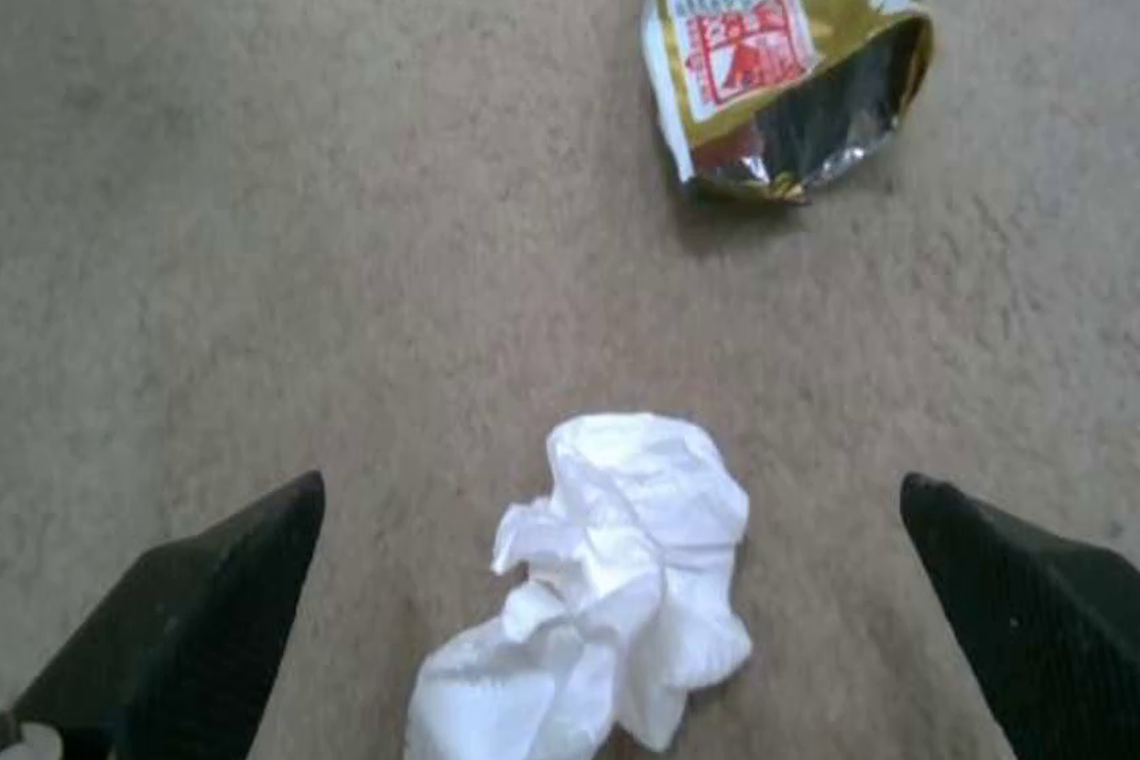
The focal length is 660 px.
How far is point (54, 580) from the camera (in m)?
0.15
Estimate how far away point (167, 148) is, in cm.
19.3
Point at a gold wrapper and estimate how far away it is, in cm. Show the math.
Pixel: (784, 88)
Edge pixels: (655, 98), (912, 98)
Size in the image = 912 - 655 = 257 px
True size: about 7.4 cm
Distance = focal length * true size / size in the image = 660 * 7.4 / 257 = 19.0 cm
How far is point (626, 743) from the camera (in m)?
0.14
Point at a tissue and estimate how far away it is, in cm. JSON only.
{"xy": [597, 603], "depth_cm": 13.5}
